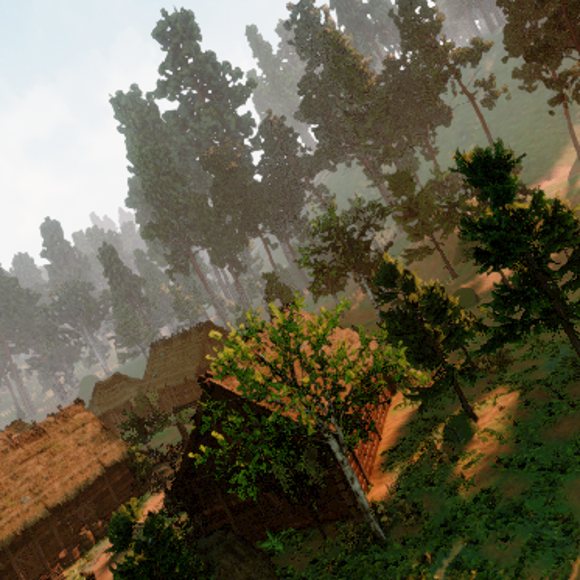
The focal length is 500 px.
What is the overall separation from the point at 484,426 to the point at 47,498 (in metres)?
27.8

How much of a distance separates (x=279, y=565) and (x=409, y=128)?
208 ft

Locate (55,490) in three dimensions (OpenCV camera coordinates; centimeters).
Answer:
(-1505, 1267, 3525)

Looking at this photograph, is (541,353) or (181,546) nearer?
(181,546)

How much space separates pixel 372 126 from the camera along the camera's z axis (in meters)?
72.2

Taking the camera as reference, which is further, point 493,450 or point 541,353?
point 541,353

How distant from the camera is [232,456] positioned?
960 inches

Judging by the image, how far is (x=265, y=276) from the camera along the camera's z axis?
6393 cm

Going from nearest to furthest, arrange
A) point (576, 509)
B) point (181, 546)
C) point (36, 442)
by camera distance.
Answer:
point (576, 509)
point (181, 546)
point (36, 442)

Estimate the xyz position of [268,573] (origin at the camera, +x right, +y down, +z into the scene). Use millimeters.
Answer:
(-718, 10695, 20733)

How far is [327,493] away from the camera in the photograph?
900 inches

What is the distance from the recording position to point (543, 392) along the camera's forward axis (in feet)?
74.1

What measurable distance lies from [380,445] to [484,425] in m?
6.18

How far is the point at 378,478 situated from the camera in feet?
80.1

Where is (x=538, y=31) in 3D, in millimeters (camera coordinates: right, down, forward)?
(29111, -30195, 53020)

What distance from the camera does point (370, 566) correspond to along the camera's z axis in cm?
1936

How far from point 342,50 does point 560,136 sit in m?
34.7

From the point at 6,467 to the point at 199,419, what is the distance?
20.0m

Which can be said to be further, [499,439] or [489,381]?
[489,381]

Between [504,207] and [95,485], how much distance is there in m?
32.7

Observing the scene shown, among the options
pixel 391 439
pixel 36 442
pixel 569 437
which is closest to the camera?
pixel 569 437

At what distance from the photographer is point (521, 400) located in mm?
23092

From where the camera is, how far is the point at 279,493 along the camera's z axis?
888 inches
